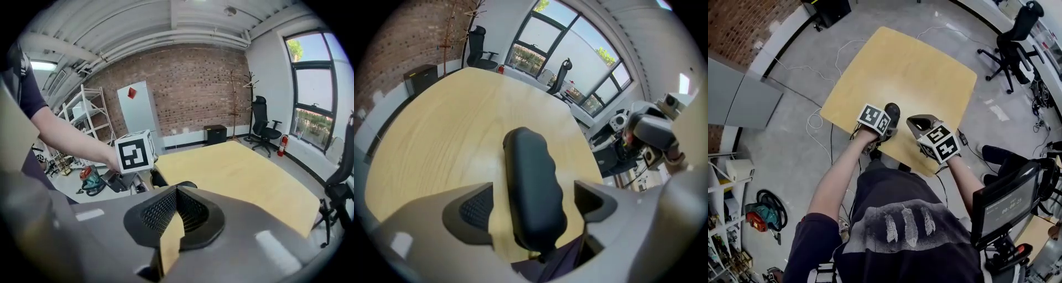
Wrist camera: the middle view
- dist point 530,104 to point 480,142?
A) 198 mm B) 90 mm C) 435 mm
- A)
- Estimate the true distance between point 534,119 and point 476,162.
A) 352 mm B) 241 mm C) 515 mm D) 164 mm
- D)
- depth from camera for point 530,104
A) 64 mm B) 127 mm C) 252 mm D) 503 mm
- C)
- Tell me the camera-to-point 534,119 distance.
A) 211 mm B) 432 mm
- A)
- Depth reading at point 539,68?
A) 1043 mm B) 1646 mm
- B)
